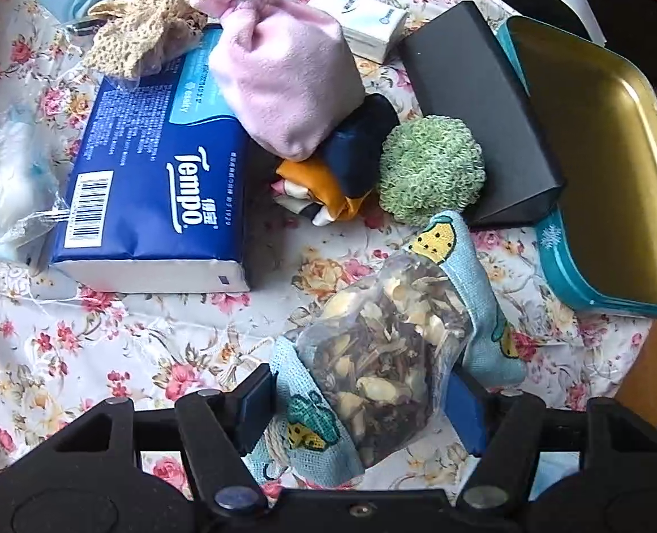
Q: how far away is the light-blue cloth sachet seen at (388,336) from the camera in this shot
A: 135 millimetres.
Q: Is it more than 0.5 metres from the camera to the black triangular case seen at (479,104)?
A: No.
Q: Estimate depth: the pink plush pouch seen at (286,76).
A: 176 millimetres.
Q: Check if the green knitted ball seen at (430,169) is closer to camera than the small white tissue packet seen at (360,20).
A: Yes.
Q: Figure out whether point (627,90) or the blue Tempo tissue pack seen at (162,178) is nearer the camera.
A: The blue Tempo tissue pack seen at (162,178).
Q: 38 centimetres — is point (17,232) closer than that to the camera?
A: Yes.
